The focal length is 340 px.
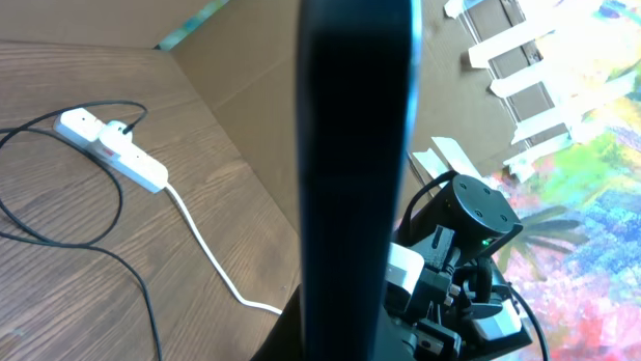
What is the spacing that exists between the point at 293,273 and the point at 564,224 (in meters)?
0.841

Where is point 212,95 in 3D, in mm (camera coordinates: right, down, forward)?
(-327, -255, 1014)

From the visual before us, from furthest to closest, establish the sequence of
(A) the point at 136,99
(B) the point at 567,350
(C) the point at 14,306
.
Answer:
(B) the point at 567,350, (A) the point at 136,99, (C) the point at 14,306

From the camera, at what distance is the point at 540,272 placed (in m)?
1.090

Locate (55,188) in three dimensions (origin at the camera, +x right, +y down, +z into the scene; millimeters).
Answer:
(-400, 12, 503)

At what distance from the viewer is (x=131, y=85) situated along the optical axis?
0.770 meters

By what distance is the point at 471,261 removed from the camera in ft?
0.959

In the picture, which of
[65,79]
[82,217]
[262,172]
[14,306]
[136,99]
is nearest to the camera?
[14,306]

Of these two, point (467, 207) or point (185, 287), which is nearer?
point (467, 207)

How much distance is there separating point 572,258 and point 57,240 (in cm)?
131.7

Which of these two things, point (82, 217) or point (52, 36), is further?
point (52, 36)

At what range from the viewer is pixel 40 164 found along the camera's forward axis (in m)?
0.502

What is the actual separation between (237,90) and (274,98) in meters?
0.115

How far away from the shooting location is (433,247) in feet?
0.715

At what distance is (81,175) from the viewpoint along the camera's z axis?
55.0cm

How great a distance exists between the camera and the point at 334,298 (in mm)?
56

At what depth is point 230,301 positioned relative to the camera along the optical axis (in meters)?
0.706

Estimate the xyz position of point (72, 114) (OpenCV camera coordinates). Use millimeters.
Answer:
(-418, -111, 561)

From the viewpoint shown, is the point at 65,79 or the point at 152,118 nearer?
the point at 65,79

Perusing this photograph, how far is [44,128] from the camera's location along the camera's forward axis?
1.750 ft

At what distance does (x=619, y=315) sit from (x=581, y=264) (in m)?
0.227

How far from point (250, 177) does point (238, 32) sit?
0.422 meters

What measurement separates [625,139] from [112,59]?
1337 mm
